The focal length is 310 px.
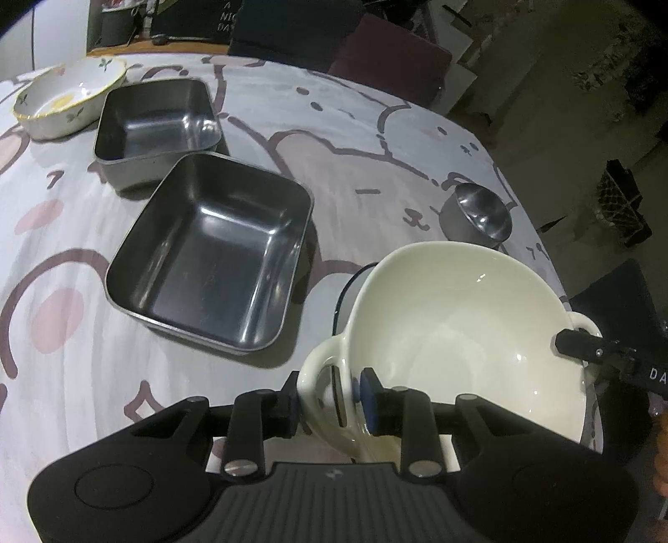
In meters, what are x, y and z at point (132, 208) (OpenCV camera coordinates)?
(-0.163, -0.079, 0.206)

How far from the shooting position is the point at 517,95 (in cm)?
208.5

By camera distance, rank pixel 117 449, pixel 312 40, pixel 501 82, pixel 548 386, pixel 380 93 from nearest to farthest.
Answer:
pixel 117 449 → pixel 548 386 → pixel 380 93 → pixel 312 40 → pixel 501 82

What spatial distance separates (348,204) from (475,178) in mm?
300

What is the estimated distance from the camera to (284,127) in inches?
12.55

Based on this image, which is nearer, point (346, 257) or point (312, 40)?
point (346, 257)

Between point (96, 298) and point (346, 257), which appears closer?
point (96, 298)

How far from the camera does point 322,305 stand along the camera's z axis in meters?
0.237

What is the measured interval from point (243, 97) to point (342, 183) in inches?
7.18

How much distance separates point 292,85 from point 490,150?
292.1 centimetres

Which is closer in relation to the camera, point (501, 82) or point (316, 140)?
point (316, 140)

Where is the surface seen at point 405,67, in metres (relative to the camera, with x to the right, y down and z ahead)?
(0.440, -1.450, 1.458)

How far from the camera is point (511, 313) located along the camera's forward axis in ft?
0.683

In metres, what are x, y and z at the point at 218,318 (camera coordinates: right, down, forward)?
(-0.077, 0.009, 0.201)

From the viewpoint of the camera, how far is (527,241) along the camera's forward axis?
43.9cm

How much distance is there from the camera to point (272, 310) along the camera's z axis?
192 mm

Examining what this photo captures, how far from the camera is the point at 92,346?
6.13 inches

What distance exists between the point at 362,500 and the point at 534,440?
47 millimetres

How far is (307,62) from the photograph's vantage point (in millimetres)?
850

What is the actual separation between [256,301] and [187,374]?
0.070 metres

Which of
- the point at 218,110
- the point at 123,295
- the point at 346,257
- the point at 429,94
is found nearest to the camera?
the point at 123,295

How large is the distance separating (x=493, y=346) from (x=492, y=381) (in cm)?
2.7

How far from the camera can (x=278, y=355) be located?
0.207 metres
